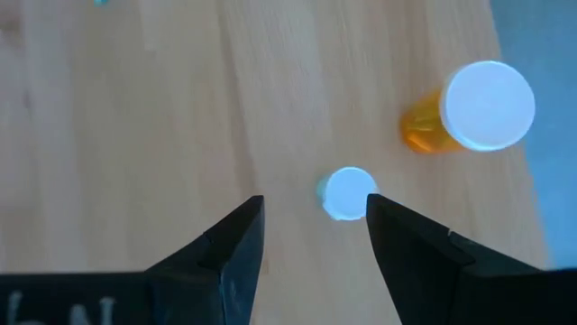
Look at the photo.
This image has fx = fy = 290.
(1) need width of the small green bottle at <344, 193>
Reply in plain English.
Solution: Roughly 0.03 m.
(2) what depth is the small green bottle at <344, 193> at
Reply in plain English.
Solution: Depth: 0.14 m.
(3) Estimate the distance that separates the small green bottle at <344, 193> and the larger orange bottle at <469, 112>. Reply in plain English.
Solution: Around 0.07 m.
